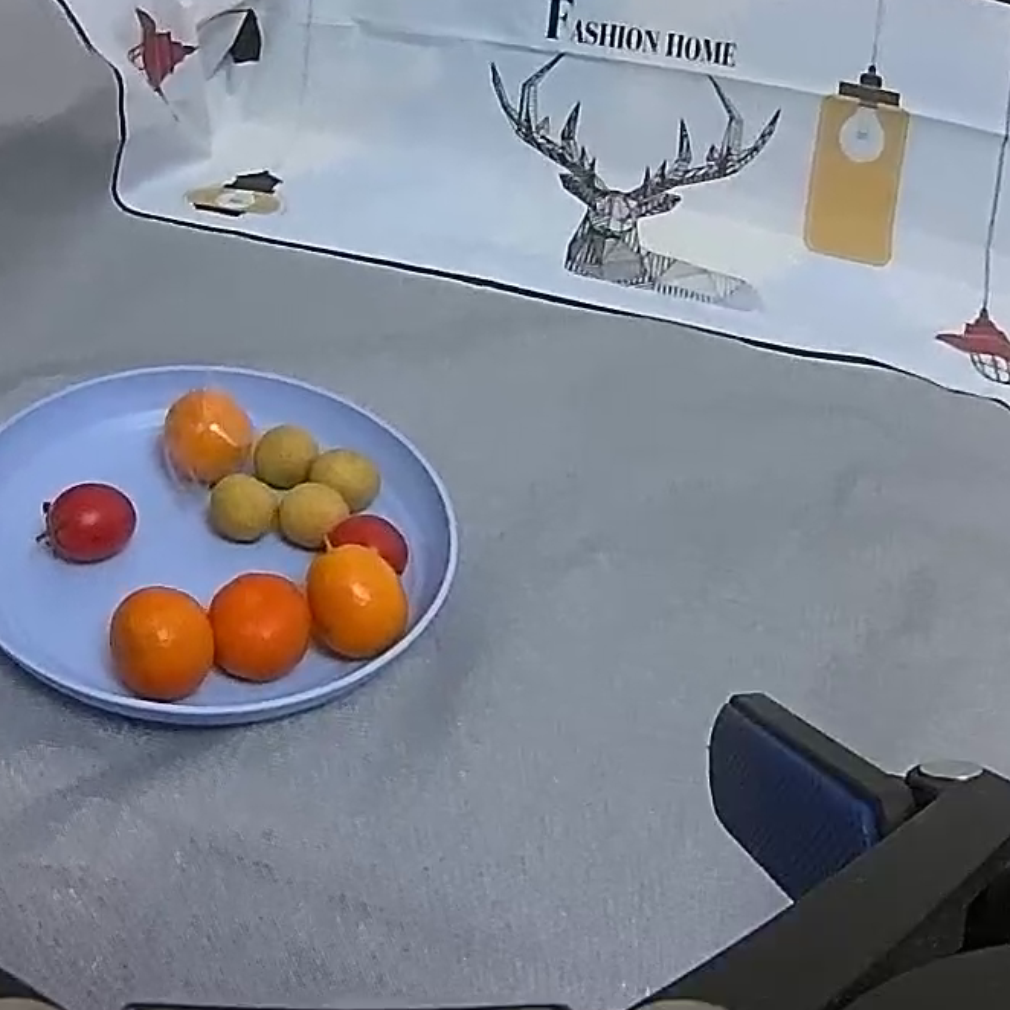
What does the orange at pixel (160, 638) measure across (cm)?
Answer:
roughly 3.5 centimeters
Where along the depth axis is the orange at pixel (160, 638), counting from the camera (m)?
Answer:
It's about 0.368 meters away.
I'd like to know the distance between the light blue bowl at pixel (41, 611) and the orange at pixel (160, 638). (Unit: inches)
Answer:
It comes to 2.6 inches.
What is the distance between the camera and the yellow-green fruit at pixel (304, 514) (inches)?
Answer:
Its depth is about 17.5 inches.
